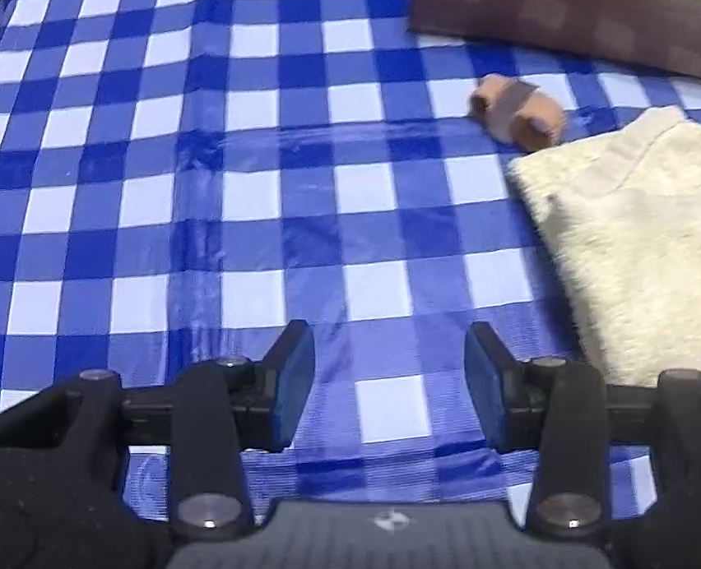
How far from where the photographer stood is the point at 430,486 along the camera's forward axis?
0.790 feet

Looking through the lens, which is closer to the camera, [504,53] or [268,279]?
[268,279]

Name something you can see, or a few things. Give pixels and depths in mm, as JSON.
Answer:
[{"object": "crumpled pale yellow towel", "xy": [670, 247], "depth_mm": 234}, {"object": "small tan rolled sock", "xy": [518, 112], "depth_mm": 292}, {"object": "cardboard box", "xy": [638, 34], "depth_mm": 310}]

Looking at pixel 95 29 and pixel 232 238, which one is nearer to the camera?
pixel 232 238

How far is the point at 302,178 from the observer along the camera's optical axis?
0.988ft

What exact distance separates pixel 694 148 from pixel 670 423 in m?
0.247

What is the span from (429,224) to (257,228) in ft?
0.267

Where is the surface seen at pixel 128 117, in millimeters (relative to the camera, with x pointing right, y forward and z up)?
(-124, 316, 89)

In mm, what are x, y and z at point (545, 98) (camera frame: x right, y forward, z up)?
(100, 294, 94)

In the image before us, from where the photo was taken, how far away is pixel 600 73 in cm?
33.2

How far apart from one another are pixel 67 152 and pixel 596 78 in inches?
12.14

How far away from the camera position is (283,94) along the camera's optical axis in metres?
0.323

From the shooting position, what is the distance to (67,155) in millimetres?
305

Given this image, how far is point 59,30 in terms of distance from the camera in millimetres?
347

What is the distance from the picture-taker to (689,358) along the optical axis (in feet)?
0.724

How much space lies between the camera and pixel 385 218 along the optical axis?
0.957 feet

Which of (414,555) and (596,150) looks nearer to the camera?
(414,555)

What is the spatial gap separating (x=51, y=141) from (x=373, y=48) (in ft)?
0.639
